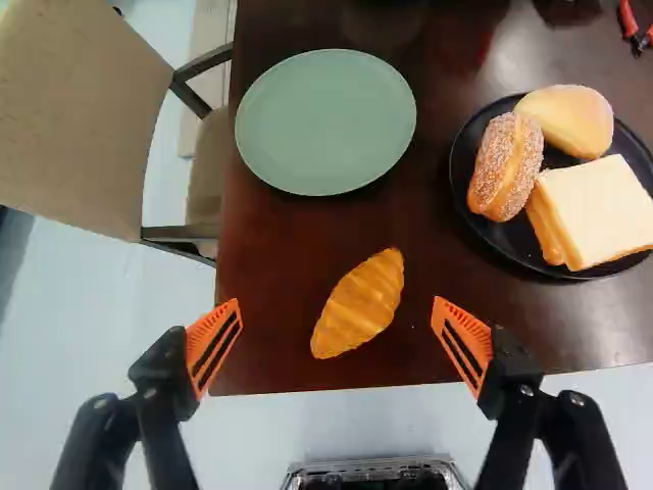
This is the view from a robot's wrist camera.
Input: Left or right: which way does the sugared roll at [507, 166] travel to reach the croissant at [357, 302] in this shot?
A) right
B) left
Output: B
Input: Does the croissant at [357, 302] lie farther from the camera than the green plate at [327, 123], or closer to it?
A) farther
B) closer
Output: B
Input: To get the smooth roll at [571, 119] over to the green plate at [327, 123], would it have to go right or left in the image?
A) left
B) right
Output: A
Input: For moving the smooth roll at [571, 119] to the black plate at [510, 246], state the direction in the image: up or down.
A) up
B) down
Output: B
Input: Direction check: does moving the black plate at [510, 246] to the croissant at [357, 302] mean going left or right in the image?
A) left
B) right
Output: A
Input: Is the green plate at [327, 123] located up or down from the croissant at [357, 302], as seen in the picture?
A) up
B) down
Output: A
